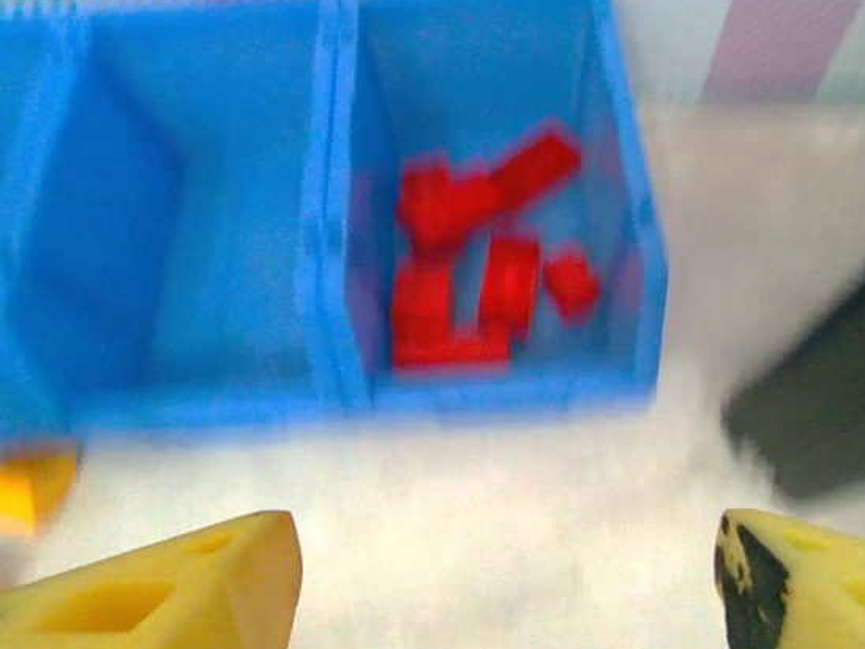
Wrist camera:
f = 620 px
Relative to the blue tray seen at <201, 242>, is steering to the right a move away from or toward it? Away from
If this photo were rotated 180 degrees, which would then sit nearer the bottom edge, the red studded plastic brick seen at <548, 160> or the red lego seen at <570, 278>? The red studded plastic brick
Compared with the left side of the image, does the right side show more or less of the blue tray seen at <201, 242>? Less
